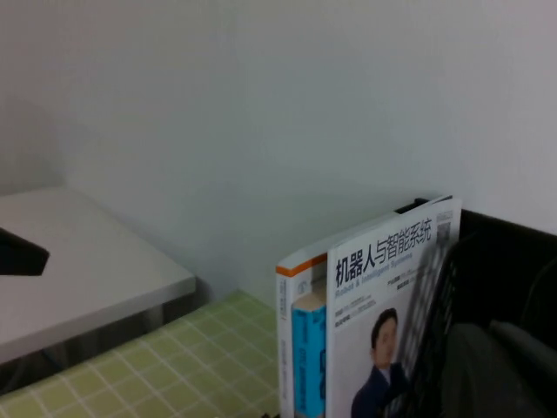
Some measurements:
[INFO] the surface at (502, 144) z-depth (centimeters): 49
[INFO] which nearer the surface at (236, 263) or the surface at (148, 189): surface at (236, 263)
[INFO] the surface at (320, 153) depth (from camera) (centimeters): 65
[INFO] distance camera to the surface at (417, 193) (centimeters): 57
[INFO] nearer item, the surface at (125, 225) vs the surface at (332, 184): surface at (332, 184)
